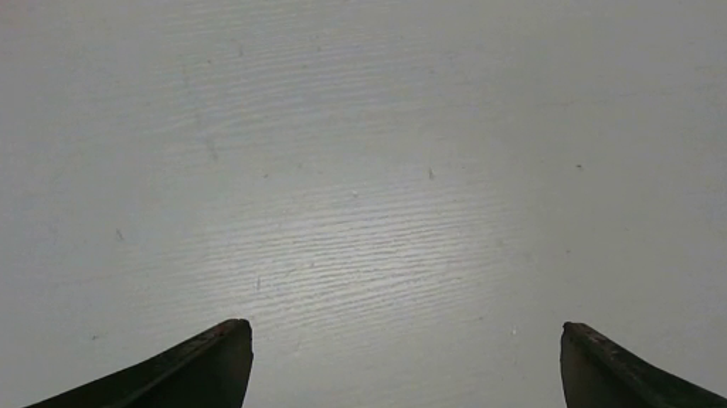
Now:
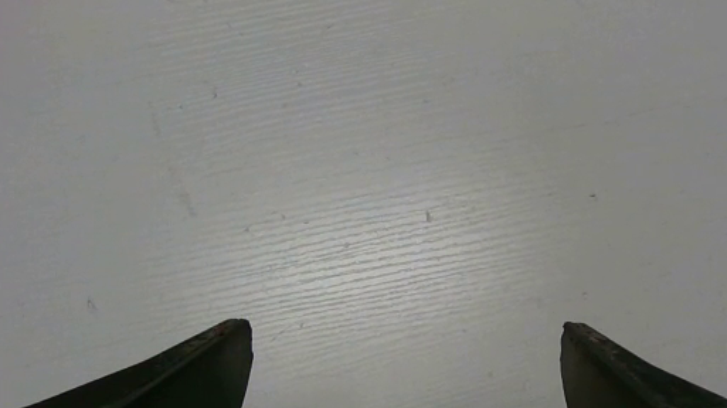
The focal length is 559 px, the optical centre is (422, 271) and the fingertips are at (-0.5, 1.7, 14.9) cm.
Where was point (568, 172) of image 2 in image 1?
[559, 147]
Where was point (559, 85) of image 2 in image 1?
[552, 66]
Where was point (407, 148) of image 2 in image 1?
[414, 115]
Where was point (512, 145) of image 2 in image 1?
[509, 117]
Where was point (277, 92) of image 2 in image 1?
[297, 54]
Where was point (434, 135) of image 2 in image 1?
[439, 104]
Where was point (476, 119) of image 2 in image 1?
[477, 93]
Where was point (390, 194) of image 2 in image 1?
[397, 157]
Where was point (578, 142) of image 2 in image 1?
[568, 120]
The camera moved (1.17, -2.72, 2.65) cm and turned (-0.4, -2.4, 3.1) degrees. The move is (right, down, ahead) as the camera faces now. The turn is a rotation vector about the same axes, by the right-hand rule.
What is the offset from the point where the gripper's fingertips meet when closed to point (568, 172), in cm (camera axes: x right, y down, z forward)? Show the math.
Match in image 1: (559, 147)
Lens distortion: small
Corrected for the turn = (559, 147) rotated by (0.4, 2.4, -3.1) degrees = (577, 134)
Disparity in y = 134 − 172 = -38 px
Pixels from centre = 134 − 271 = -137 px
Depth = (focal length × move down − pixels from centre × move ahead) ÷ disparity = (559 × (-2.72) − (-137) × 2.65) ÷ (-38) = (-1520.48 − (-363.05)) ÷ (-38) = -1157.43 ÷ (-38) = 30.5 cm
Right of the camera = (x − centre x) × depth ÷ focal length = (568 − 422) × 30.5 ÷ 559 = 8.0 cm
Down from the camera = (y − centre y) × depth ÷ focal length = (172 − 271) × 30.5 ÷ 559 = -5.4 cm
From the fingertips = (right, down, depth) − fingertips = (8.0, -5.4, 30.5) − (-0.5, 1.7, 14.9) = (8.5, -7.1, 15.6) cm
Between the fingers? no
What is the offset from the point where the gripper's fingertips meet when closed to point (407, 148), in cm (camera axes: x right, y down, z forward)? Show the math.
Match in image 1: (414, 115)
Lens distortion: small
Corrected for the turn = (414, 115) rotated by (0.4, 2.4, -3.1) degrees = (429, 111)
Disparity in y = 111 − 148 = -37 px
Pixels from centre = 111 − 271 = -160 px
Depth = (focal length × move down − pixels from centre × move ahead) ÷ disparity = (559 × (-2.72) − (-160) × 2.65) ÷ (-37) = (-1520.48 − (-424)) ÷ (-37) = -1096.48 ÷ (-37) = 29.6 cm
Right of the camera = (x − centre x) × depth ÷ focal length = (407 − 422) × 29.6 ÷ 559 = -0.8 cm
Down from the camera = (y − centre y) × depth ÷ focal length = (148 − 271) × 29.6 ÷ 559 = -6.5 cm
From the fingertips = (right, down, depth) − fingertips = (-0.8, -6.5, 29.6) − (-0.5, 1.7, 14.9) = (-0.3, -8.2, 14.7) cm
Between the fingers? no
